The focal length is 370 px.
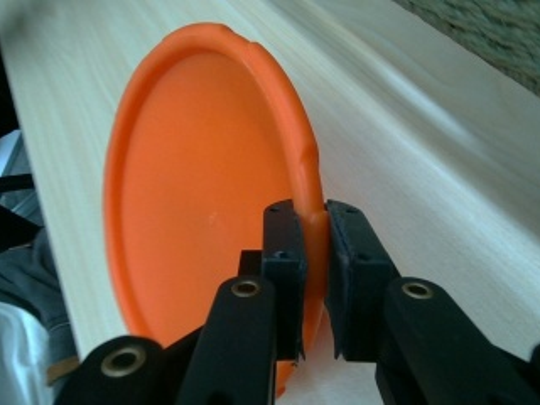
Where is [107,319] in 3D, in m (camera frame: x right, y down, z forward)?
(-0.088, 0.064, 0.198)

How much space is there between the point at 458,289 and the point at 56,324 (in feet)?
1.019

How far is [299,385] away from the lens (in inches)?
5.77

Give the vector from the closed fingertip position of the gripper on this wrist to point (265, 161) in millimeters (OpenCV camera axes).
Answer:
(-11, -22, 24)

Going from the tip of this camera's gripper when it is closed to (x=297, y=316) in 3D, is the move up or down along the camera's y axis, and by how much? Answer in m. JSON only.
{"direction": "down", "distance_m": 0.017}

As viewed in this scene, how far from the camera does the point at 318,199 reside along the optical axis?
0.092m

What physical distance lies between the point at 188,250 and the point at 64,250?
10.6cm

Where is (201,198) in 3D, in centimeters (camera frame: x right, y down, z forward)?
(-3.2, -0.2, 17.3)

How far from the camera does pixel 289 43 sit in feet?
0.692

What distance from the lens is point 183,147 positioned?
0.590ft

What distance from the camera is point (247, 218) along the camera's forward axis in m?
0.150

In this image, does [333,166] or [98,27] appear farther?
[98,27]

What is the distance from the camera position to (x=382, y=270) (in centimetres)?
7.2

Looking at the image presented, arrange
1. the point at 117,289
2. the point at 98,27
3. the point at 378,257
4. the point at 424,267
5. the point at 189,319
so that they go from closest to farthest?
1. the point at 378,257
2. the point at 424,267
3. the point at 189,319
4. the point at 117,289
5. the point at 98,27

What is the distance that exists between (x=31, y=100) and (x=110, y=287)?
0.675 ft

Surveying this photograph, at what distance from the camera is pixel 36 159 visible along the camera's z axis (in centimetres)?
27.8

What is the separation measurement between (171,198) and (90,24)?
8.80 inches

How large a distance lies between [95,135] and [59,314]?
0.162 meters

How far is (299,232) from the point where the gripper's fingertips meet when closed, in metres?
0.027

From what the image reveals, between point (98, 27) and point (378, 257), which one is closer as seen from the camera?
point (378, 257)

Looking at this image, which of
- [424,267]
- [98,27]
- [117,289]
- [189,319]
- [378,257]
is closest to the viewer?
[378,257]

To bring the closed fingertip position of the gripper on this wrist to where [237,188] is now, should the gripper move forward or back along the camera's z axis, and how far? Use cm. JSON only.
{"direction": "forward", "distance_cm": 4.4}

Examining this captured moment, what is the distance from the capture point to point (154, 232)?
19.0 cm

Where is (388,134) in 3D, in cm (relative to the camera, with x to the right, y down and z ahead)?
(5.4, -3.1, 16.7)

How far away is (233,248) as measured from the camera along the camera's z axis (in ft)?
0.514

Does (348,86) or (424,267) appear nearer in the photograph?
(424,267)

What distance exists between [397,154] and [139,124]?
0.445 ft
